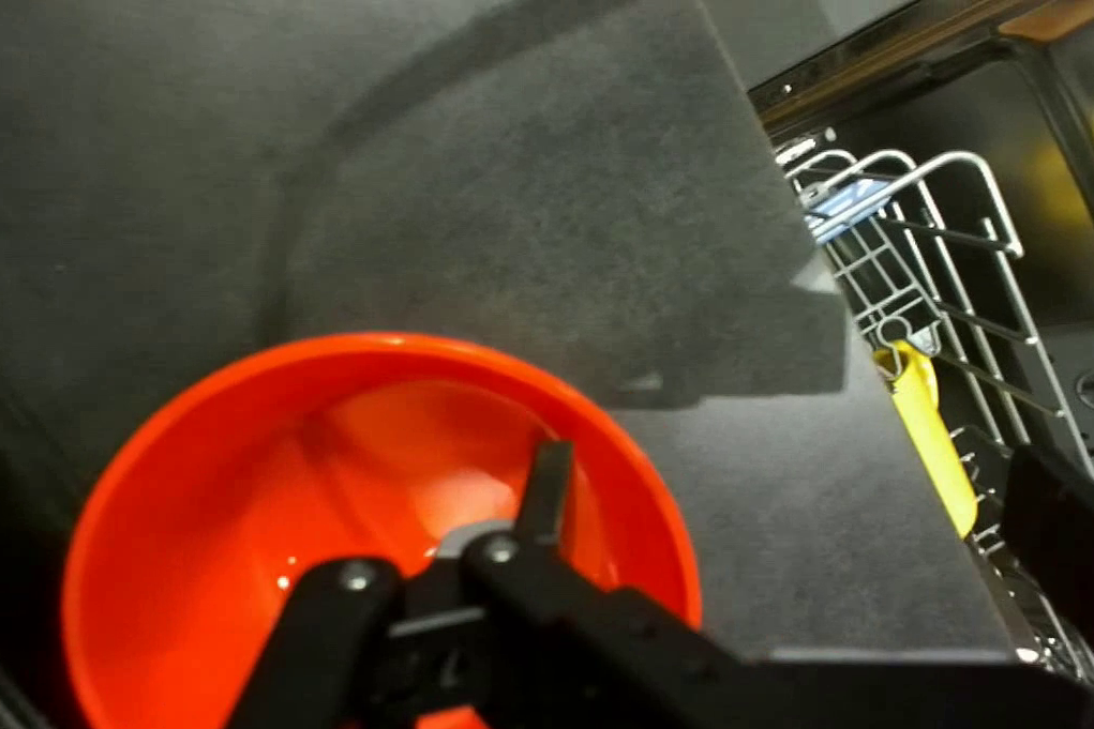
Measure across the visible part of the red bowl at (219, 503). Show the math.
Actual size ~ 12.8 cm
Edge pixels: (61, 610), (635, 444)
Size in pixels = sqrt((635 - 61)**2 + (610 - 444)**2) = 598 px
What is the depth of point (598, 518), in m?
0.217
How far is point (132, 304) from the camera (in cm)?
19.6
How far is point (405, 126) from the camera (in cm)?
19.3
